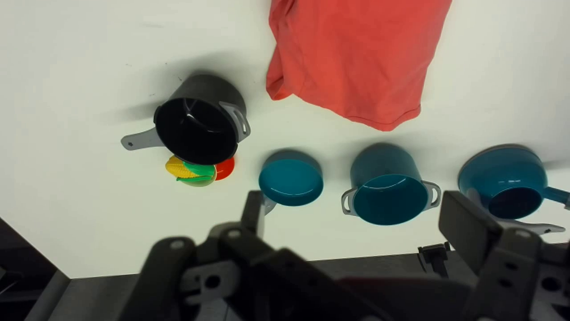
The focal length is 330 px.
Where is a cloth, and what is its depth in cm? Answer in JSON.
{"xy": [360, 57], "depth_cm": 43.0}
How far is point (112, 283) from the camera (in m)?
1.205
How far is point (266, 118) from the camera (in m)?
0.525
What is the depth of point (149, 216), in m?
0.711
